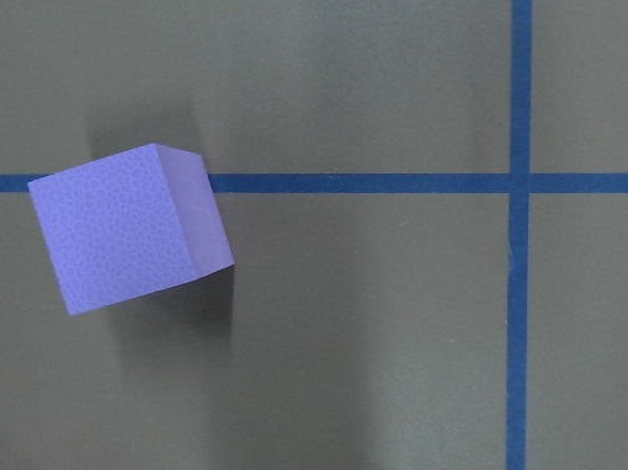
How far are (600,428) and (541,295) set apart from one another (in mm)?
73

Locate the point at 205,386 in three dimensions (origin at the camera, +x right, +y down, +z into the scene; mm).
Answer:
(-60, 84, 314)

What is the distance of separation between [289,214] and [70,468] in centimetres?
19.4

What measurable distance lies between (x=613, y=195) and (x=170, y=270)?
21.4 centimetres

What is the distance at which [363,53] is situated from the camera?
294 millimetres

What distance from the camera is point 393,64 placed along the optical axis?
291 millimetres

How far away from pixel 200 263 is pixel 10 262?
0.488 ft

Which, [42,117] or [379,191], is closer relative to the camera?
[379,191]

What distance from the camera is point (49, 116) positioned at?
0.325 metres

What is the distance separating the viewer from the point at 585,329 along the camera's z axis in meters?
0.279

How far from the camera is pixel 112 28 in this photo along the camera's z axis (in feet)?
1.039

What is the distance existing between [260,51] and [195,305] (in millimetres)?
142

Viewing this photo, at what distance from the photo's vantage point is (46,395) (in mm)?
331

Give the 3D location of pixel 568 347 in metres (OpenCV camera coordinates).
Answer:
(0.128, 0.057, 0.281)

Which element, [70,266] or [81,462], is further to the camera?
[81,462]

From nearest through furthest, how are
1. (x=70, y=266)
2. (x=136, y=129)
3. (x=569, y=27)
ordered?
(x=70, y=266) → (x=569, y=27) → (x=136, y=129)

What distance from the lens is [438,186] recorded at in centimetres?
28.9

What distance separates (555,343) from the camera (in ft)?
0.925

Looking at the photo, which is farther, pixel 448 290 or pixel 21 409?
pixel 21 409

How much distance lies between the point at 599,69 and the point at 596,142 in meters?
0.036

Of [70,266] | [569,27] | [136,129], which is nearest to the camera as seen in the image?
[70,266]

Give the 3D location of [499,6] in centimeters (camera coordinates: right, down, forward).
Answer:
(9.3, -11.4, 28.2)

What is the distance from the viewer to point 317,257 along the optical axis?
0.302m
